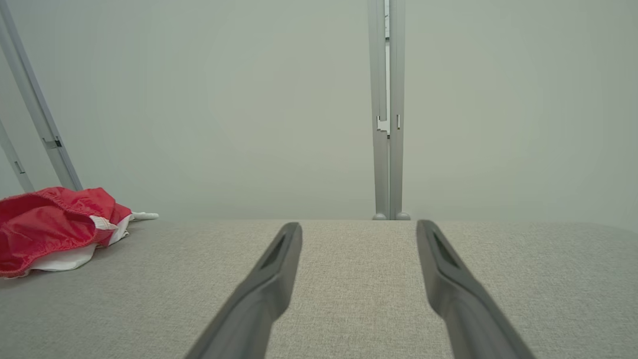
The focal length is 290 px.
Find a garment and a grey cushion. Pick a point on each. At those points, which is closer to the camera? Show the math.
Garment: at (40, 230), depth ≈ 40.6 cm
Grey cushion: at (85, 332), depth ≈ 29.7 cm
Comparison: 29.7 < 40.6
Closer: grey cushion
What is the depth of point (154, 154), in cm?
84.6
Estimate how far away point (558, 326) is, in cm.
27.2
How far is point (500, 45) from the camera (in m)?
0.62
